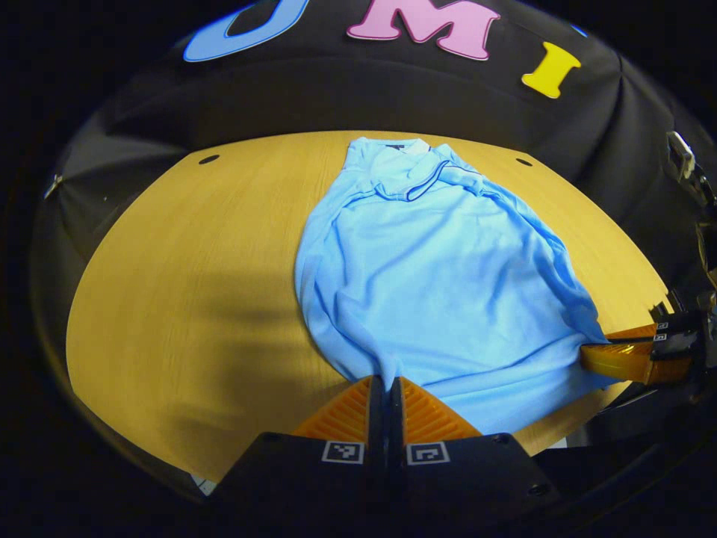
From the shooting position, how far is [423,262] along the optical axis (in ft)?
0.692

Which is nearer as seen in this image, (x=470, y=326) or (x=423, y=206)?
(x=470, y=326)

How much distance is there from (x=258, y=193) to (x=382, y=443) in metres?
0.337

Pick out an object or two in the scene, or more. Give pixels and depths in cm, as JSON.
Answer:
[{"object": "stiffer dark-piped collar", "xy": [427, 179], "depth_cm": 31.2}, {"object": "round-edged wooden table", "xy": [195, 299], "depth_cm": 17.9}, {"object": "light blue shirt", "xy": [427, 284], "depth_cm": 19.4}]

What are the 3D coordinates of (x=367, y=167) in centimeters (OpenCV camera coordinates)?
(0.8, -17.8, 34.3)

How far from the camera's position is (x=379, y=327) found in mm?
166

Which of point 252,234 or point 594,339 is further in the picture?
point 252,234

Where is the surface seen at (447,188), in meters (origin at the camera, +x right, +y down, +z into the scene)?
(0.120, -0.129, 0.305)

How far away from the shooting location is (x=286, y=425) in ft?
0.374

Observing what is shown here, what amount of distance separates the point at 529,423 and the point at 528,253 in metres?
0.196

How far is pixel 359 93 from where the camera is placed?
428 millimetres

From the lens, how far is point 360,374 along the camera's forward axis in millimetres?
137

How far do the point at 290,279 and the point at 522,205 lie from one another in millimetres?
312

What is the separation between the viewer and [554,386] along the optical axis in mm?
116

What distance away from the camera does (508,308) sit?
17.2cm

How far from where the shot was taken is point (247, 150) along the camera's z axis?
0.451m

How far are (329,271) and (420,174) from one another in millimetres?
232
